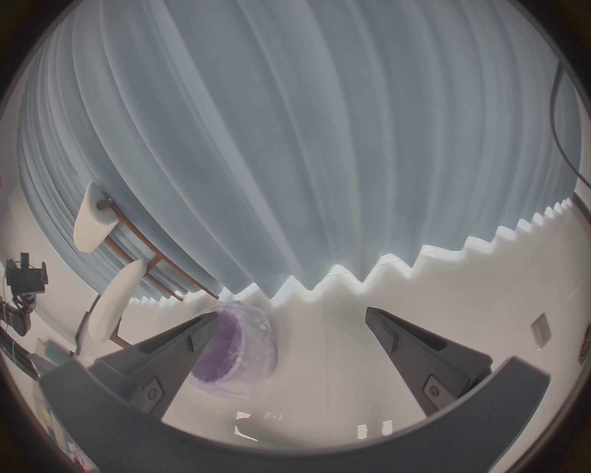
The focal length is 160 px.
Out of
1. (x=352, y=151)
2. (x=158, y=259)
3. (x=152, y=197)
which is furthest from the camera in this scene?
(x=158, y=259)

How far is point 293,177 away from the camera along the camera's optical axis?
0.38 meters

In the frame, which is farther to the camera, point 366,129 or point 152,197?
point 152,197

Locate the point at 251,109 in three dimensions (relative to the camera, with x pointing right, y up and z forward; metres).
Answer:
(-0.085, 0.247, 0.252)

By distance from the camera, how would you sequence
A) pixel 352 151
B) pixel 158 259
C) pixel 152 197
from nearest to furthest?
pixel 352 151
pixel 152 197
pixel 158 259

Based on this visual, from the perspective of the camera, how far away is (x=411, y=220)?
1.333 feet

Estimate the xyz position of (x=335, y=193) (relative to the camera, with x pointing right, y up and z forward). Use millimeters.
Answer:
(97, 104, 363)

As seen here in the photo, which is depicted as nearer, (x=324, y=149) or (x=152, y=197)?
(x=324, y=149)

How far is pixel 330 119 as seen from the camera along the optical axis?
0.757 feet

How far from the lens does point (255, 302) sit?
684 mm

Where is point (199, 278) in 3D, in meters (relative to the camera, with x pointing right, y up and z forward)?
(-0.454, -0.192, 0.680)

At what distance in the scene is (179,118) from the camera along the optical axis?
0.26 metres

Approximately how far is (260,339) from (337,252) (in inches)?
14.94

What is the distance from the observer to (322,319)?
0.54 m

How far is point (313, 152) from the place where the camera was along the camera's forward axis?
332 millimetres

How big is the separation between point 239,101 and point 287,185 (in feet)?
0.69

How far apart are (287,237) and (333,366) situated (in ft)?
1.39

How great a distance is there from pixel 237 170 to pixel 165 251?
0.52 meters

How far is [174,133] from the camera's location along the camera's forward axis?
270 millimetres

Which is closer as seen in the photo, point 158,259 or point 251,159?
point 251,159

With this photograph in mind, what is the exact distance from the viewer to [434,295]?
416mm

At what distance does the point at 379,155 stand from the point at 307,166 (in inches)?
7.04

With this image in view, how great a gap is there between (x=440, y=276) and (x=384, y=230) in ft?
0.93
